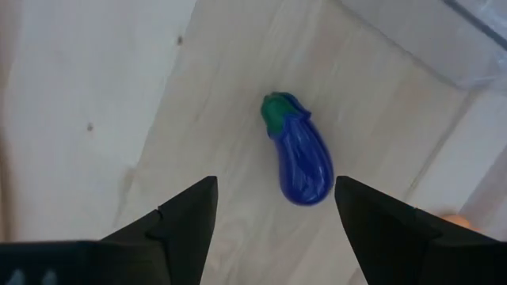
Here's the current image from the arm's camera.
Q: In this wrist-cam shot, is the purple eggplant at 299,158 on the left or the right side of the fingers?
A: right
